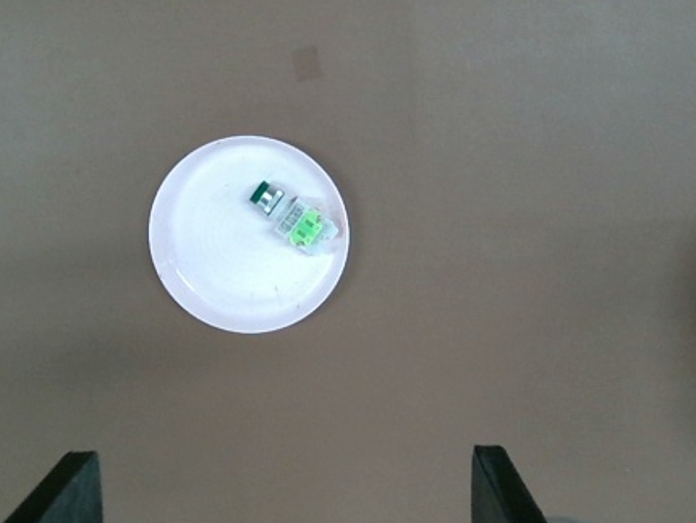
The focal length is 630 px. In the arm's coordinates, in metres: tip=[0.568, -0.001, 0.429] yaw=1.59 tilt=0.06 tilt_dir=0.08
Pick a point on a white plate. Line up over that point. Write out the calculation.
White plate: at (230, 272)
Spot straight below the gripper: (317, 225)
Gap right in the picture ≈ -0.084 m
Gap up in the picture ≈ -0.047 m
Picture right, in the arm's axes = (cos(yaw), sin(yaw)) = (cos(1.59), sin(1.59)) = (-0.019, 1.000)
Picture up, in the arm's axes = (-sin(yaw), cos(yaw)) = (-1.000, -0.019)
Move = gap right × picture right + gap up × picture up = -0.084 × (-0.019, 1.000) + (-0.047) × (-1.000, -0.019) = (0.049, -0.083) m
Target = tip + move = (0.568, -0.001) + (0.049, -0.083) = (0.617, -0.084) m
Distance to move = √(0.049² + (-0.083)²) = 0.096 m
Lined up to begin with (within 0.02 m)? 0.096 ≥ 0.02, so no
